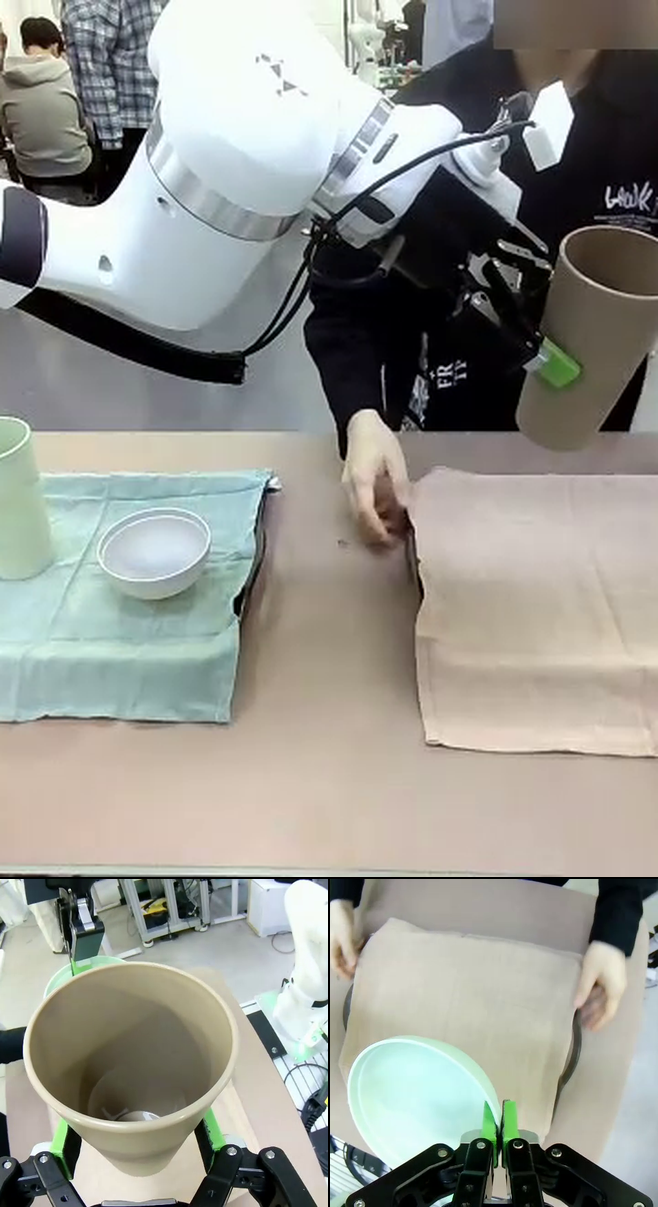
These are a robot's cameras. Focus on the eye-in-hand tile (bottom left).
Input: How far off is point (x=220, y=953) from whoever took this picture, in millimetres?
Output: 1918 millimetres
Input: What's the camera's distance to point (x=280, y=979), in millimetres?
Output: 1715 millimetres
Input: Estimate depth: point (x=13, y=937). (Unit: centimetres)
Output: 269.3 centimetres
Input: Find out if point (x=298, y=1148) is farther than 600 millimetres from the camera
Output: Nope
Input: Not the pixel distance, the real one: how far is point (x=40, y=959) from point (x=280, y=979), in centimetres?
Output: 226.2 centimetres
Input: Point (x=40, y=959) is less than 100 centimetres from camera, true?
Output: Nope
